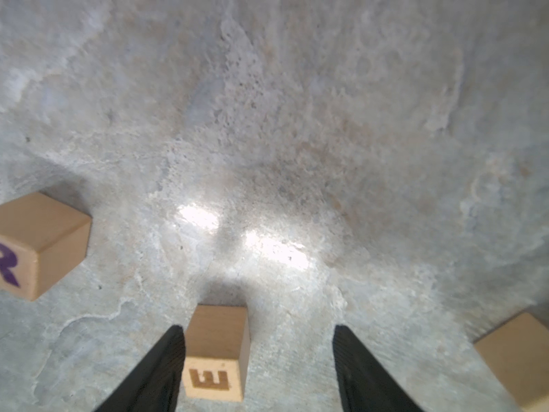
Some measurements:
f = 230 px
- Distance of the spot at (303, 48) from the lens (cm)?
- 8.1 cm
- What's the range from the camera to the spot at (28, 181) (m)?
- 0.106 m
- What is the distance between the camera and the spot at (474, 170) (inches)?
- 3.7 in
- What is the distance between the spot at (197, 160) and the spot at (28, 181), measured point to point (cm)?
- 8.7 cm
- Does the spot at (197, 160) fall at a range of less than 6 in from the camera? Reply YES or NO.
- YES
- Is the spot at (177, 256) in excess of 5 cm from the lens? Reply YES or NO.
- YES
